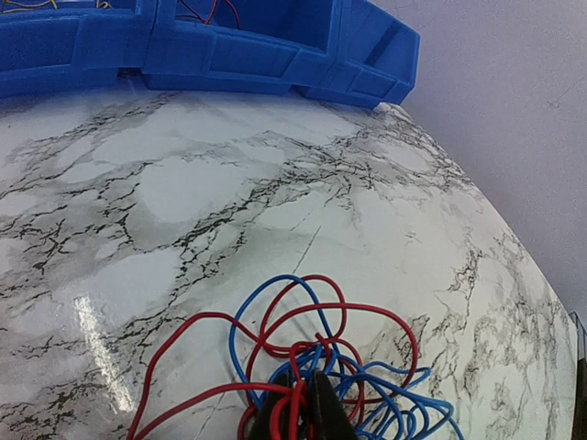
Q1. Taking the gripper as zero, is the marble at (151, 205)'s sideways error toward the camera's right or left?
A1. left

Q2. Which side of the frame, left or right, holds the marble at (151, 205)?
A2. left

